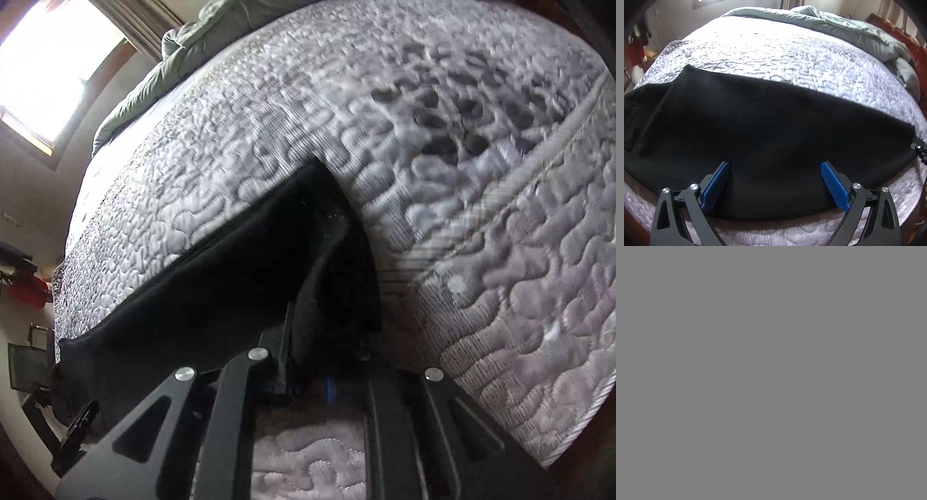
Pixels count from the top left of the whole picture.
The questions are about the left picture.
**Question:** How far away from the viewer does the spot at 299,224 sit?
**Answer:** 0.126 meters, roughly.

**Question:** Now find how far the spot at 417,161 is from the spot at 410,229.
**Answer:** Somewhere around 0.041 meters.

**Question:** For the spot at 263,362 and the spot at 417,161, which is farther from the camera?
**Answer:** Probably the spot at 417,161.

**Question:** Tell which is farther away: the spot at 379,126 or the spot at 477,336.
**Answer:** The spot at 379,126 is deeper.

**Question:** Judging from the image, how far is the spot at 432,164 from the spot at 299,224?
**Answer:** The distance is about 0.085 meters.

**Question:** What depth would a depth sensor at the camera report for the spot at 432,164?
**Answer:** Roughly 0.117 meters from the viewpoint.

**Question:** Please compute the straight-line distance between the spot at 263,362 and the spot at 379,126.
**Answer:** Around 0.145 meters, point to point.

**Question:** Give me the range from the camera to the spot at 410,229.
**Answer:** About 0.116 meters.

